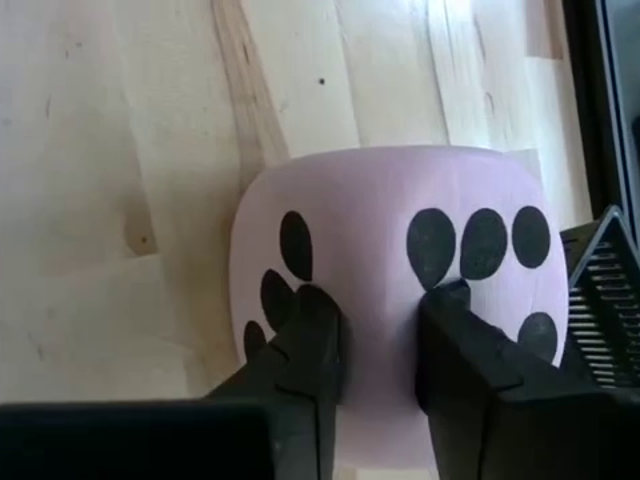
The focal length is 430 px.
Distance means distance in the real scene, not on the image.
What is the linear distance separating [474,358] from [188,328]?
0.283ft

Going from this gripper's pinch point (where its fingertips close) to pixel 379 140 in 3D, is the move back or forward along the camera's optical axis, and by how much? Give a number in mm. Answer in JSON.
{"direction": "forward", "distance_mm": 50}

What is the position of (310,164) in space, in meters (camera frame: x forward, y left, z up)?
(0.107, 0.002, 0.019)

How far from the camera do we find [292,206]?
10.7 cm

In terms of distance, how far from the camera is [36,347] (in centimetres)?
10.9

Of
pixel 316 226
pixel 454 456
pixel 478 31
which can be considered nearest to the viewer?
pixel 454 456

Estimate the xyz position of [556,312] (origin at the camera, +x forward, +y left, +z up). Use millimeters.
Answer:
(115, -64, -20)

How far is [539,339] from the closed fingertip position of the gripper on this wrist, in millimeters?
43

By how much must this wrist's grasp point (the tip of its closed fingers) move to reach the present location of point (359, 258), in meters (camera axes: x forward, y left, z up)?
(-0.017, 0.007, 0.014)

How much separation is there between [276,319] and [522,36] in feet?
0.583

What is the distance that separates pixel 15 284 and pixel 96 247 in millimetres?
19

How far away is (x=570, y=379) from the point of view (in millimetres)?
61

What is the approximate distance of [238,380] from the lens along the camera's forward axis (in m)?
0.064

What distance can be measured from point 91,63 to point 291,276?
0.075 metres

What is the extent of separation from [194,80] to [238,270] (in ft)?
0.183

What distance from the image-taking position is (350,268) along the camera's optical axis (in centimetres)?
9.3

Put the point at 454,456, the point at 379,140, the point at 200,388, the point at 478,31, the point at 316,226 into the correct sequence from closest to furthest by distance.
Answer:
the point at 454,456, the point at 316,226, the point at 200,388, the point at 379,140, the point at 478,31

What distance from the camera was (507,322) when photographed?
0.107 meters

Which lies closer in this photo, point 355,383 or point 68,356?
point 355,383

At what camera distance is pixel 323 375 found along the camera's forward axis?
0.068m

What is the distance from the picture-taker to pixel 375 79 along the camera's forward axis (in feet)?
0.513

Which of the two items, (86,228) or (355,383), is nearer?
(355,383)

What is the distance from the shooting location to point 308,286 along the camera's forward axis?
103 mm

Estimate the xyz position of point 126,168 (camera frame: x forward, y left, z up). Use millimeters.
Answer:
(117, 51, 19)

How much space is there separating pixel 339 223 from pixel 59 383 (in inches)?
3.23

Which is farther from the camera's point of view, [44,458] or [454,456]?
[454,456]

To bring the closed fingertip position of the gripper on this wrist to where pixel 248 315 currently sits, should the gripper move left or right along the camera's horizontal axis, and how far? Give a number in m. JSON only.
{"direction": "left", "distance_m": 0.036}
